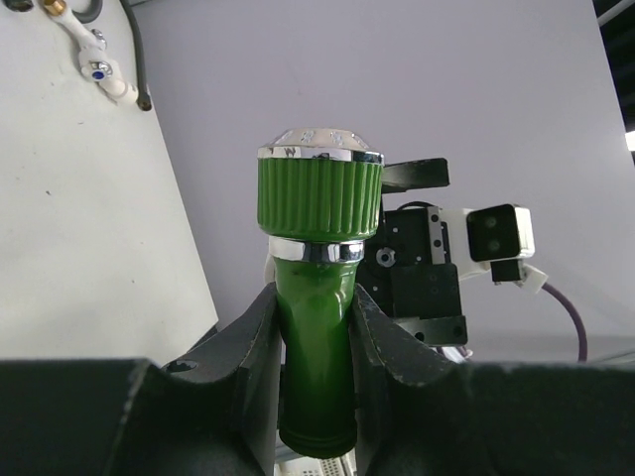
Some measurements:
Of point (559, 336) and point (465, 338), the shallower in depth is point (465, 338).
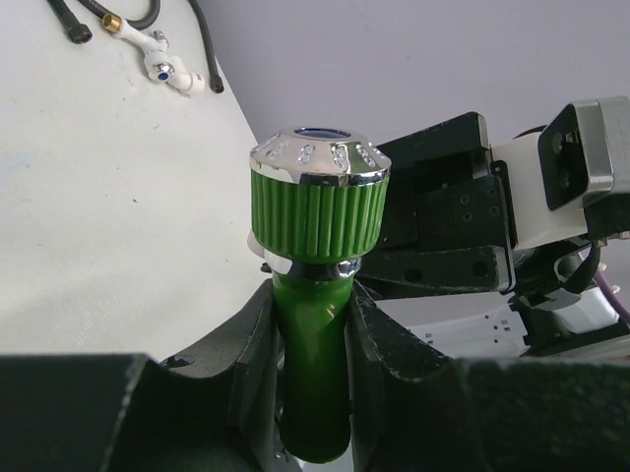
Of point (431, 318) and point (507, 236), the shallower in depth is point (507, 236).
